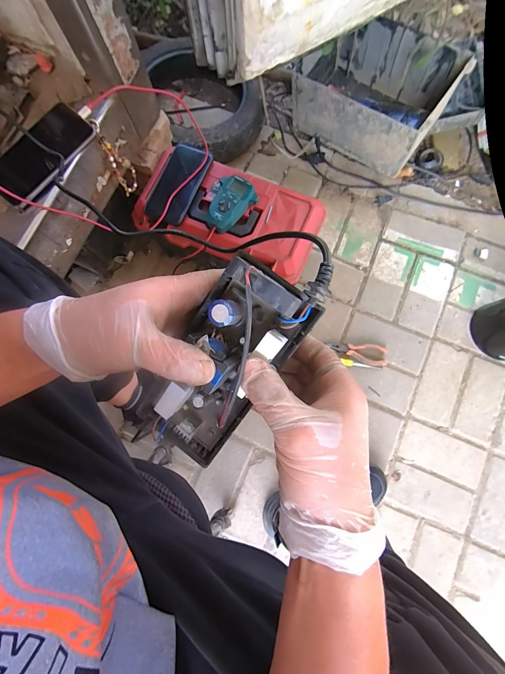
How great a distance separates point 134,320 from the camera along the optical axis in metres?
0.18

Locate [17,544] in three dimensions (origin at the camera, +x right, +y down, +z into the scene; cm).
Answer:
(-15.8, 14.0, 19.4)

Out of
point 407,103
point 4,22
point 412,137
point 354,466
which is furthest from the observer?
point 407,103

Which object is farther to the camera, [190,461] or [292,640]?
[190,461]

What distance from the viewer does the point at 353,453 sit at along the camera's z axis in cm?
17.0

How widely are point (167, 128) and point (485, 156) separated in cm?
84.0

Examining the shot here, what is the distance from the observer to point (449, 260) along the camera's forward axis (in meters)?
0.72

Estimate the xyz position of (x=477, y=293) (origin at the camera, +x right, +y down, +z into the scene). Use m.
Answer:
(0.554, -0.107, 0.707)

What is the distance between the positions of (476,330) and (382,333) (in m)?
0.23

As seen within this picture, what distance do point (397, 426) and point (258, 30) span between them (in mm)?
734

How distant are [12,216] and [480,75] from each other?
1099 millimetres

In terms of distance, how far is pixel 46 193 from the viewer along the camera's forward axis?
1.367 ft

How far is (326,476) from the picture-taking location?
16.0 cm

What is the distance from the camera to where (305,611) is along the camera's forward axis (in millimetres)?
171

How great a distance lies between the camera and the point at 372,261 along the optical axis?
0.72m

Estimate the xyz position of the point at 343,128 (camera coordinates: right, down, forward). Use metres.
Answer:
(0.218, -0.498, 0.687)

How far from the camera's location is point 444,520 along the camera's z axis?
622mm

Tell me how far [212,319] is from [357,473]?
0.13 m

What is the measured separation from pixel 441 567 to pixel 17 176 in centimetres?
109.5

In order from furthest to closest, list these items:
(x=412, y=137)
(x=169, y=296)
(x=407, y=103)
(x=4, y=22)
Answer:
(x=407, y=103)
(x=412, y=137)
(x=4, y=22)
(x=169, y=296)

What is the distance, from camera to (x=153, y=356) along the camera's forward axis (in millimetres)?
173

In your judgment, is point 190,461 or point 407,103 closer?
point 190,461

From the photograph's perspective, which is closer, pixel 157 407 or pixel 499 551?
pixel 157 407
